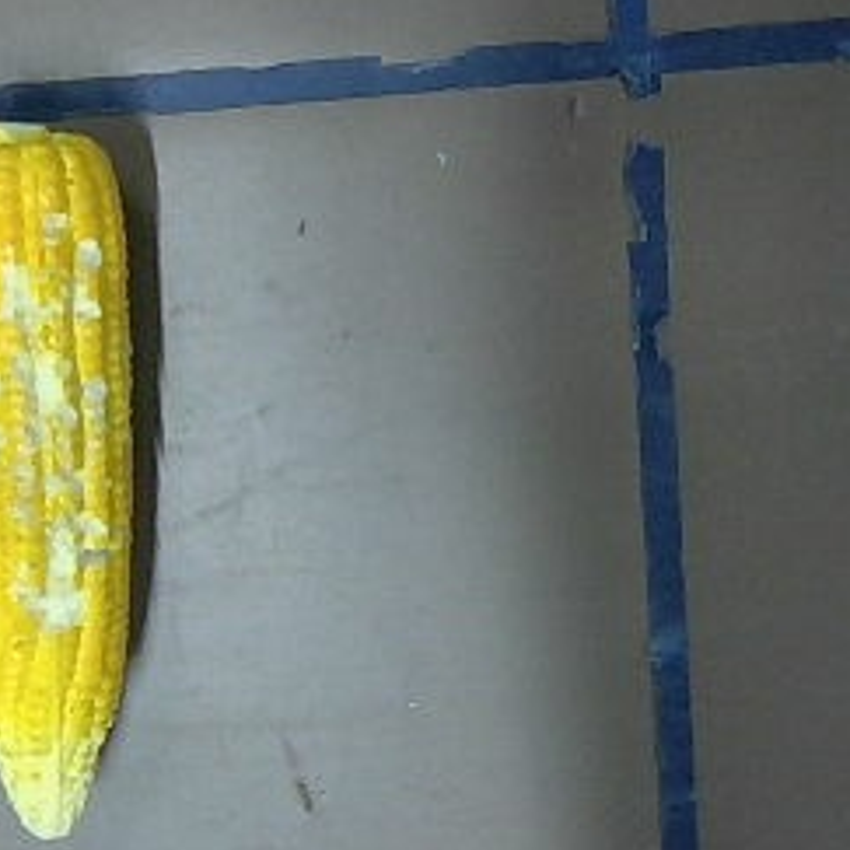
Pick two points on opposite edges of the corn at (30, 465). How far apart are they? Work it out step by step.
Actual span ≈ 18.1 cm
Edge pixels: (5, 125), (59, 833)
Span in pixels = sqrt((59 - 5)^2 + (833 - 125)^2) = 710 px
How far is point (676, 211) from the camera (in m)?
0.41
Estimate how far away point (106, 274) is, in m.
0.38
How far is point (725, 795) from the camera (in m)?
0.45
